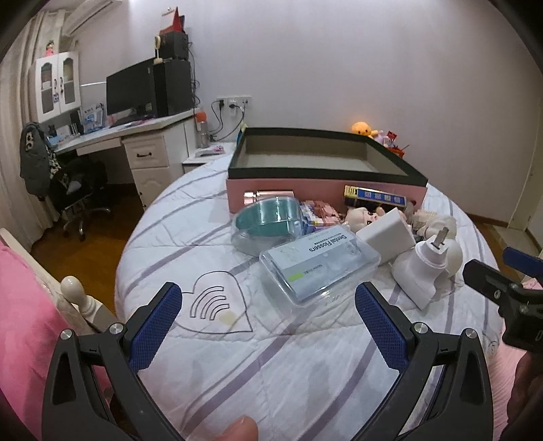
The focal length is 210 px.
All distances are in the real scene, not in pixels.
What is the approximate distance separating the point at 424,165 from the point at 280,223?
5.850 ft

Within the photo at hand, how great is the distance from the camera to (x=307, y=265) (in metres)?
0.149

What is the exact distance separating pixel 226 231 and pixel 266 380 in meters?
0.156

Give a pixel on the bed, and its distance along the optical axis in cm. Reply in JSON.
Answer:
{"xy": [272, 366], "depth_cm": 11.3}

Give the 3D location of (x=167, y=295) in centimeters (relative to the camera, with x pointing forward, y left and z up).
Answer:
(9.0, 4.9, -3.5)

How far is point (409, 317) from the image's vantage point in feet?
0.439

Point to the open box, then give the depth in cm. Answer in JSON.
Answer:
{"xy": [322, 170], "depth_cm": 22.8}

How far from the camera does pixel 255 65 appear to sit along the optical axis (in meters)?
1.097

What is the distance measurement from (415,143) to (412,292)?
64.72 inches

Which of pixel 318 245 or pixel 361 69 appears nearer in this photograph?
pixel 318 245

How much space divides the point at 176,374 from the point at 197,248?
0.124 m

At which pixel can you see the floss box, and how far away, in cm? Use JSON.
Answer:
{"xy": [319, 268], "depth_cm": 14.7}

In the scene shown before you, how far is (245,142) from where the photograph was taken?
1.324 feet

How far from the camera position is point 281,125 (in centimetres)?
133.5

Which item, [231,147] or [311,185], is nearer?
[311,185]

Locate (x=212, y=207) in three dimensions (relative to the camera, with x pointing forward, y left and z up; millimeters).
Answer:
(262, 69, 21)

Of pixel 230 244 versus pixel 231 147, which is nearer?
pixel 230 244

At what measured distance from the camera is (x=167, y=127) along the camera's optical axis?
0.965 m

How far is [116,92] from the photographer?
1.066 metres

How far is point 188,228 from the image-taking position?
8.87 inches
